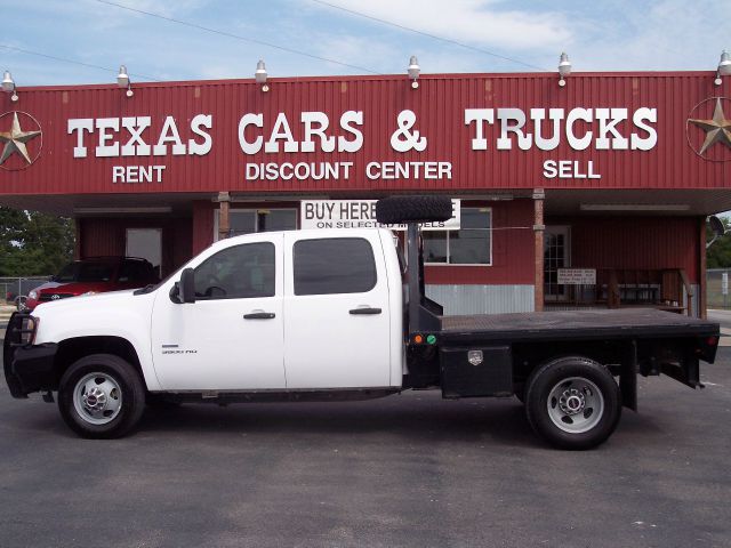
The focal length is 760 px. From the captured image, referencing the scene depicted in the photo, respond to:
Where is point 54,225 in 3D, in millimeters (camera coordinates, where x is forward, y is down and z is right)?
(60875, -3879, -24872)

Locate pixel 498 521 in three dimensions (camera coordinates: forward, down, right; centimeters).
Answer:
(486, 158, 85)

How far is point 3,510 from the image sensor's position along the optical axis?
509cm

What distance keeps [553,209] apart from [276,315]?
14595 millimetres

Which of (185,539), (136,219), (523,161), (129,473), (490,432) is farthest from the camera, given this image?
(136,219)

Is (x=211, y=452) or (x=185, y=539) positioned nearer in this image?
(x=185, y=539)

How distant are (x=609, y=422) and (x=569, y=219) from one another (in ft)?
50.2

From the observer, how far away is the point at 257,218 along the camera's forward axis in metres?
18.9

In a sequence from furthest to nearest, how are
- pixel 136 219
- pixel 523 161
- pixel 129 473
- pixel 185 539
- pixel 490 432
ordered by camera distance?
pixel 136 219
pixel 523 161
pixel 490 432
pixel 129 473
pixel 185 539

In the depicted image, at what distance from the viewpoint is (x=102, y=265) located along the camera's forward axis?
16.9 meters

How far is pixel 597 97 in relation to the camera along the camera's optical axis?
53.0 feet

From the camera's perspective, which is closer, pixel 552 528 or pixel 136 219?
pixel 552 528

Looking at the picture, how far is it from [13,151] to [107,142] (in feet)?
7.36

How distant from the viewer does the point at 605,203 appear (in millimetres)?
18828

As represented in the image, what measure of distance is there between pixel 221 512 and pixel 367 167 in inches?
481

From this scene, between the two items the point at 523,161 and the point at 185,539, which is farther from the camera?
the point at 523,161

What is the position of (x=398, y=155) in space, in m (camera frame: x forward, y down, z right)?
(16.50, -2.56, 0.71)

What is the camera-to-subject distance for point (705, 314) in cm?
1977

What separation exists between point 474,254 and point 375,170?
3.29 meters

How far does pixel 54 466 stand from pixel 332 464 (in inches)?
89.7

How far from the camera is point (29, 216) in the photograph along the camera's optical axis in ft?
197

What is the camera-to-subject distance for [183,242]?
22.8m

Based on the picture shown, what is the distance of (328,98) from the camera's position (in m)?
16.7
